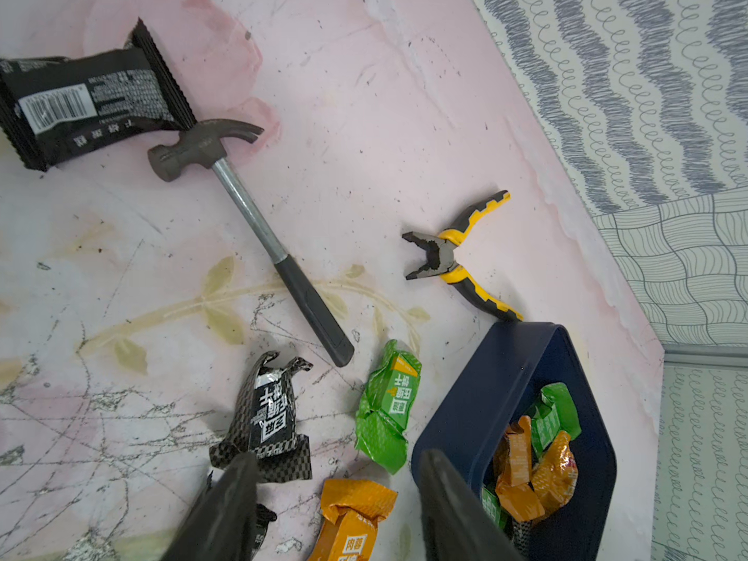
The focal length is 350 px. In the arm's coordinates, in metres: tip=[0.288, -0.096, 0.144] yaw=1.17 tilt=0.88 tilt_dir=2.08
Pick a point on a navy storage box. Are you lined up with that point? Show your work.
Navy storage box: at (525, 357)
Going straight down, the gripper lands at: (205, 407)
Gap right in the picture: about 0.245 m
Gap up in the picture: about 0.021 m
Picture right, in the arm's axes = (cos(yaw), sin(yaw)) = (cos(1.17), sin(1.17)) = (0.390, 0.921)
Picture up, in the arm's axes = (-sin(yaw), cos(yaw)) = (-0.921, 0.390)
Move = gap right * picture right + gap up * picture up = 0.245 * (0.390, 0.921) + 0.021 * (-0.921, 0.390) = (0.076, 0.234) m
Target = tip + move = (0.288, -0.096) + (0.076, 0.234) = (0.364, 0.138) m
Distance to move = sqrt(0.076^2 + 0.234^2) = 0.246 m
Lined up (within 0.02 m)? 0.246 >= 0.02, so no
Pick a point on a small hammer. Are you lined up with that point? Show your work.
Small hammer: at (198, 148)
Going straight down, the gripper lands at: (205, 407)
Gap right in the picture: about -0.018 m
Gap up in the picture: about 0.132 m
Picture right, in the arm's axes = (cos(yaw), sin(yaw)) = (cos(1.17), sin(1.17)) = (0.390, 0.921)
Picture up, in the arm's axes = (-sin(yaw), cos(yaw)) = (-0.921, 0.390)
Move = gap right * picture right + gap up * picture up = -0.018 * (0.390, 0.921) + 0.132 * (-0.921, 0.390) = (-0.129, 0.035) m
Target = tip + move = (0.288, -0.096) + (-0.129, 0.035) = (0.159, -0.061) m
Distance to move = sqrt((-0.129)^2 + 0.035^2) = 0.134 m
Lined up (within 0.02 m)? 0.134 >= 0.02, so no
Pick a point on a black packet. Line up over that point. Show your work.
Black packet: at (66, 107)
Going straight down, the gripper lands at: (205, 407)
Gap right in the picture: about -0.075 m
Gap up in the picture: about 0.129 m
Picture right, in the arm's axes = (cos(yaw), sin(yaw)) = (cos(1.17), sin(1.17)) = (0.390, 0.921)
Picture up, in the arm's axes = (-sin(yaw), cos(yaw)) = (-0.921, 0.390)
Move = gap right * picture right + gap up * picture up = -0.075 * (0.390, 0.921) + 0.129 * (-0.921, 0.390) = (-0.148, -0.019) m
Target = tip + move = (0.288, -0.096) + (-0.148, -0.019) = (0.140, -0.115) m
Distance to move = sqrt((-0.148)^2 + (-0.019)^2) = 0.149 m
Lined up to begin with (within 0.02 m)? 0.149 >= 0.02, so no
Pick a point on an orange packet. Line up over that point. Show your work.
Orange packet: at (358, 502)
Going straight down, the gripper lands at: (205, 407)
Gap right in the picture: about 0.095 m
Gap up in the picture: about -0.062 m
Picture right, in the arm's axes = (cos(yaw), sin(yaw)) = (cos(1.17), sin(1.17)) = (0.390, 0.921)
Picture up, in the arm's axes = (-sin(yaw), cos(yaw)) = (-0.921, 0.390)
Move = gap right * picture right + gap up * picture up = 0.095 * (0.390, 0.921) + (-0.062) * (-0.921, 0.390) = (0.094, 0.063) m
Target = tip + move = (0.288, -0.096) + (0.094, 0.063) = (0.382, -0.033) m
Distance to move = sqrt(0.094^2 + 0.063^2) = 0.113 m
Lined up to begin with (within 0.02 m)? 0.113 >= 0.02, so no
